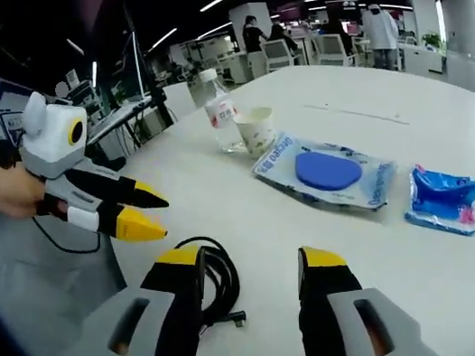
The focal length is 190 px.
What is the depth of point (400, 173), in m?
0.23
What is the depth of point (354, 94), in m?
0.50
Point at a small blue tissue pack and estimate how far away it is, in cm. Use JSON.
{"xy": [360, 183], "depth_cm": 23.7}
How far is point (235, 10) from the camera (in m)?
4.34
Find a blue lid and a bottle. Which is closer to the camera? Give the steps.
Blue lid: at (322, 171), depth ≈ 27.1 cm
Bottle: at (219, 107), depth ≈ 34.7 cm
Depths: 27.1 < 34.7
Closer to the camera: blue lid
